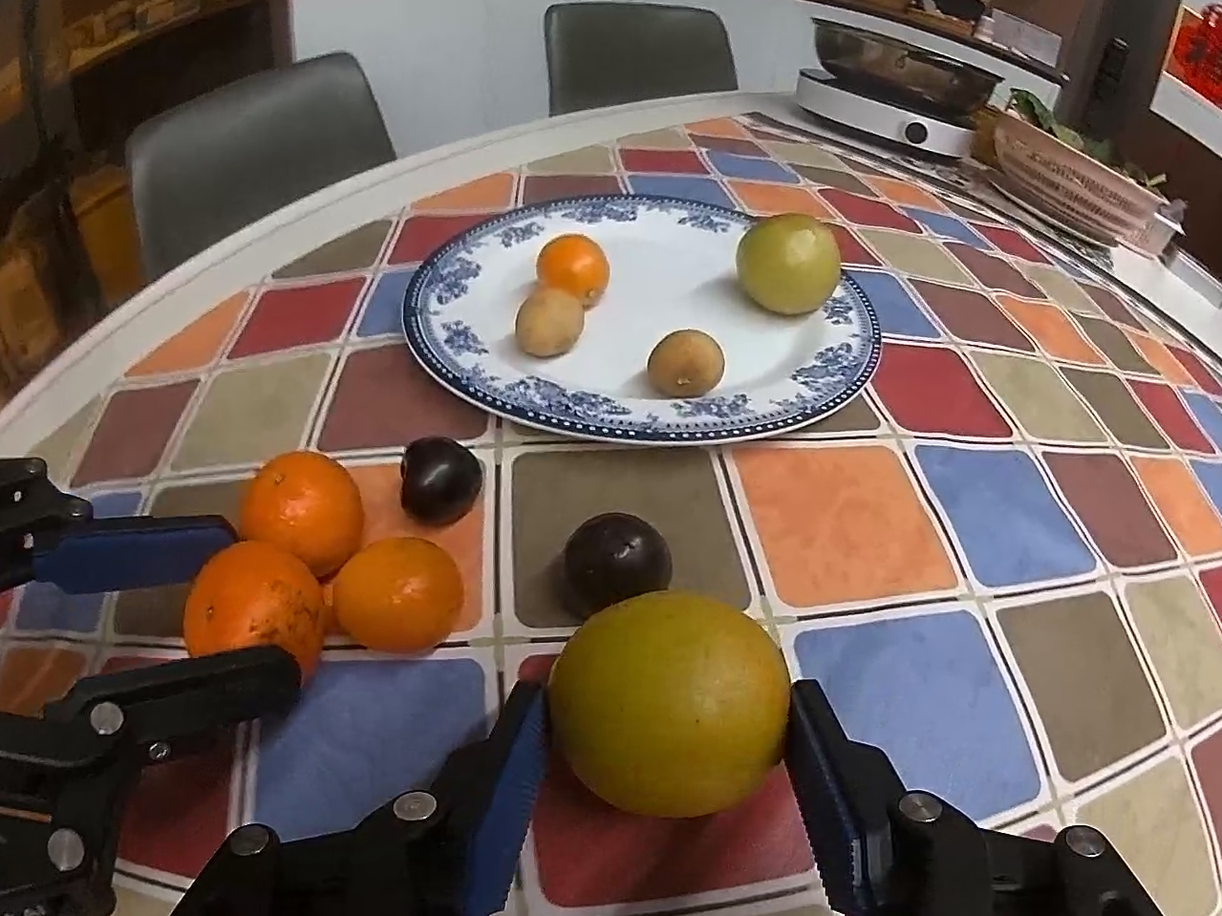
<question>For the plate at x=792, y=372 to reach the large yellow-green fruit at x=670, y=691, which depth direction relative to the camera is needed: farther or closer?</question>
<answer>closer</answer>
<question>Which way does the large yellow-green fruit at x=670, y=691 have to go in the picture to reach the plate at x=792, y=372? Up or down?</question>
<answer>up</answer>
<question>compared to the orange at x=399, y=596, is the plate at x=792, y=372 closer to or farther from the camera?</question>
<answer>farther</answer>
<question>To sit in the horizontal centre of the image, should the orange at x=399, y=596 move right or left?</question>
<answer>right</answer>
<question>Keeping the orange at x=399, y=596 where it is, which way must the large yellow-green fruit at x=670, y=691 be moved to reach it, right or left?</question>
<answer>left</answer>
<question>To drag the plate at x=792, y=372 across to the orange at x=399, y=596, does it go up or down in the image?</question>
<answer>down</answer>
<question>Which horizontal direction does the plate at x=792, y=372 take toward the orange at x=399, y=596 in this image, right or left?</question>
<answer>left</answer>
